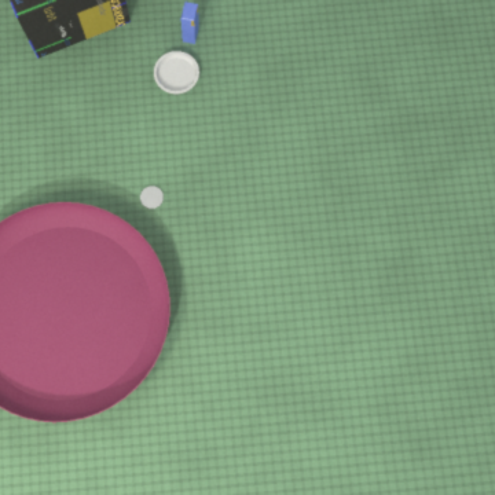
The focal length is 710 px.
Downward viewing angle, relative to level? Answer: 78°
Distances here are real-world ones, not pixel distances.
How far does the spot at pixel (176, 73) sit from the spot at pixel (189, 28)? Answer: 5.3 cm
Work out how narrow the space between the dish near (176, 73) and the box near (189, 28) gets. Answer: 1.6 cm
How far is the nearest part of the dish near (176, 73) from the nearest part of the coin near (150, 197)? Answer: 11.0 cm
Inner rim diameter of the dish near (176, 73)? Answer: 4.6 cm
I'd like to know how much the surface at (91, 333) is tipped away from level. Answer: 0°
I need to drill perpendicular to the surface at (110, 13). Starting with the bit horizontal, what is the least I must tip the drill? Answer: 0°
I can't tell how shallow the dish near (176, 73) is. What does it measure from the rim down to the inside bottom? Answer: 0.6 cm
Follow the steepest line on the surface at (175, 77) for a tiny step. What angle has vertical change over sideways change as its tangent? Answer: 0°
